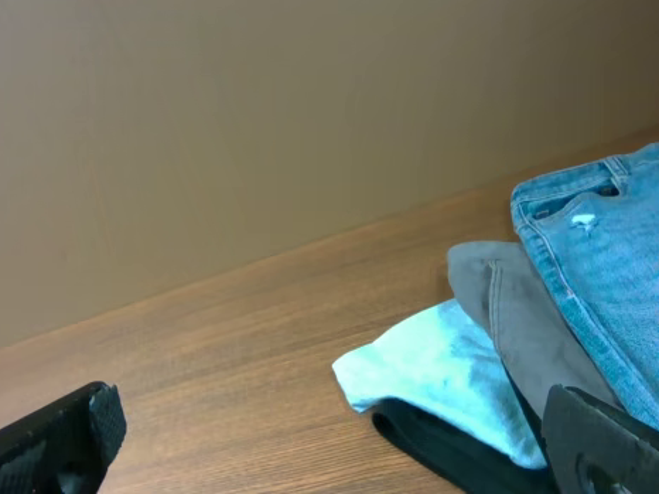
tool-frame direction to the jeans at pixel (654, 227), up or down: down
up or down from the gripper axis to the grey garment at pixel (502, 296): down
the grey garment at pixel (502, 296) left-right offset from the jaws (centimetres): 11 right
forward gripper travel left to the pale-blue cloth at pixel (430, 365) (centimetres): 20
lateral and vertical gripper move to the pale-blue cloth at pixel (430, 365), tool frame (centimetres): 7 right, 16 down
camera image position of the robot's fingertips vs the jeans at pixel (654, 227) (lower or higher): lower
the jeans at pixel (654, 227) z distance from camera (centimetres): 33
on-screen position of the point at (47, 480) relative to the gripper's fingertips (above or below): below
